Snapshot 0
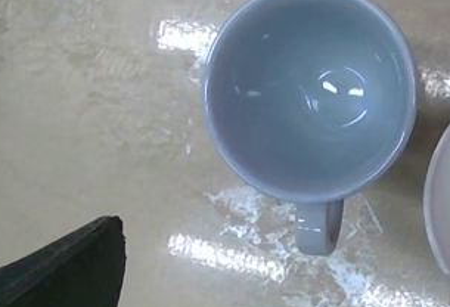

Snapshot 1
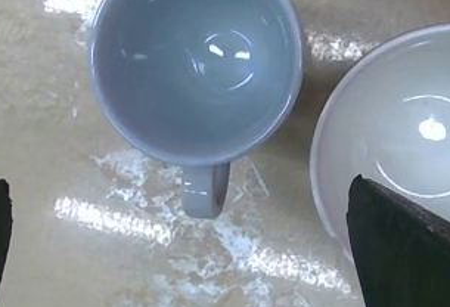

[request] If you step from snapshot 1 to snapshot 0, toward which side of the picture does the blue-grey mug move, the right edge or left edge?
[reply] right edge
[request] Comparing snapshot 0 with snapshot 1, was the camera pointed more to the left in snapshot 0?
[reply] yes
